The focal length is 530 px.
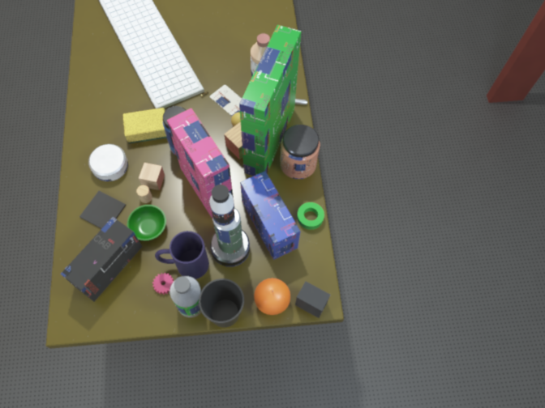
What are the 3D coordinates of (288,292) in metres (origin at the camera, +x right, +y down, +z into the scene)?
(0.032, 0.178, 1.061)

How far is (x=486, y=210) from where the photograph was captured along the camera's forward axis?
7.261ft

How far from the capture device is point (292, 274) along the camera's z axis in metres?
1.13

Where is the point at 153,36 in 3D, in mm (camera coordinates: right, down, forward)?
(-316, -446, 1396)

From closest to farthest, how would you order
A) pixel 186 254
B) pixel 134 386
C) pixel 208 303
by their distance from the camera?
pixel 208 303 → pixel 186 254 → pixel 134 386

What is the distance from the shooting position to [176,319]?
108.5 centimetres

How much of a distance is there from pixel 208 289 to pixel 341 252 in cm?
116.8

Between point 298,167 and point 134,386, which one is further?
point 134,386

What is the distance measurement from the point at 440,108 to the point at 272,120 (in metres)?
1.58

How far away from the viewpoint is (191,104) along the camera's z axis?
4.327 ft

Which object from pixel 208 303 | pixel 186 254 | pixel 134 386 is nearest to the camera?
pixel 208 303

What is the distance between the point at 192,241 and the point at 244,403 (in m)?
1.00

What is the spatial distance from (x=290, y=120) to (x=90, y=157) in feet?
1.59

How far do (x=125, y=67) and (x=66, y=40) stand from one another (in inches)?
56.98

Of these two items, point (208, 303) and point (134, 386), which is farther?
point (134, 386)

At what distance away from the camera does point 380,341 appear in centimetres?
197.4

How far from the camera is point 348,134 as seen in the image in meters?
2.37

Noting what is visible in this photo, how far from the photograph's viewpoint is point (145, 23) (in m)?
1.41

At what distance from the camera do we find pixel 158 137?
1.26 m

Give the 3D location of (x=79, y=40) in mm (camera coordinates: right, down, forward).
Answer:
(-521, -440, 1405)

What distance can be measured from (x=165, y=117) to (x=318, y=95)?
4.653 feet

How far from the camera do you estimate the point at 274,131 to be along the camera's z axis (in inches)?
45.25
